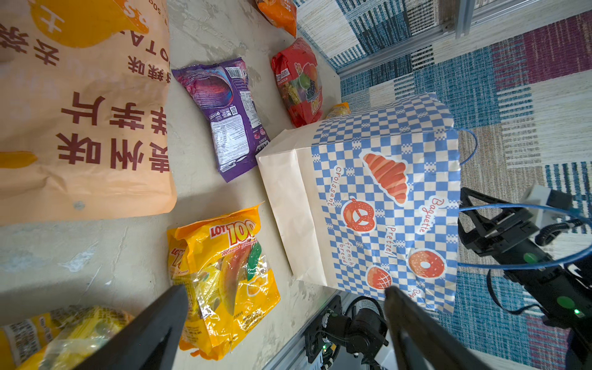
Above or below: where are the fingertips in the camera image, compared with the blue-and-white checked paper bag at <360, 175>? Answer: below
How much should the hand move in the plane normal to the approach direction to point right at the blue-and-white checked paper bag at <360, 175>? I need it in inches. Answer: 4.2 inches right, 1.3 inches down
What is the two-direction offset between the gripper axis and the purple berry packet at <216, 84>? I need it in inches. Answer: 3.7 inches left, 2.7 inches up
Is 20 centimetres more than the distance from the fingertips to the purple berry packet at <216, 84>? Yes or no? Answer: no
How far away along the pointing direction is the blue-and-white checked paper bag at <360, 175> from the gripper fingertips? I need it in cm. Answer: 19.0 centimetres
